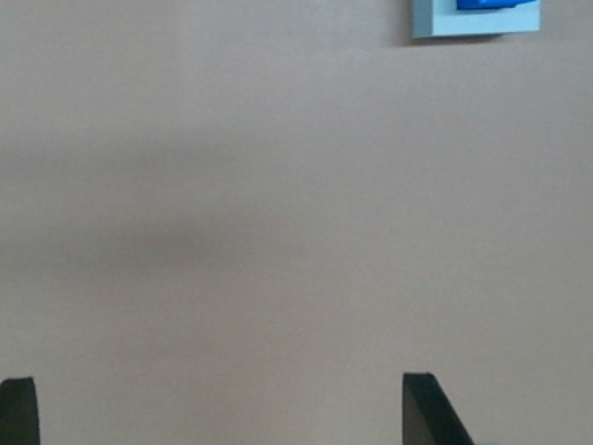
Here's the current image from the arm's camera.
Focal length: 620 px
How far is the spot at pixel (296, 10) from where the picture was taken in mm? Return JSON.

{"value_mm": 580}

How far is the spot at pixel (296, 10) located from the spot at pixel (50, 151) in mm? Return JSON.

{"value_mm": 281}

Find the distance between the spot at pixel (66, 389) and the camera. Answer in mm. Return JSON.

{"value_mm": 657}

How far is the spot at pixel (390, 354) from me, looking through this camera in mm? Return JSON.

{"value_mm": 663}

Looking at this photo, what's the depth of the spot at pixel (90, 96) in mm? Return JSON.

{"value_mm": 589}

How much distance separates the camera from the spot at pixel (590, 45) in mm? Return JSON.

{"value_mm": 599}

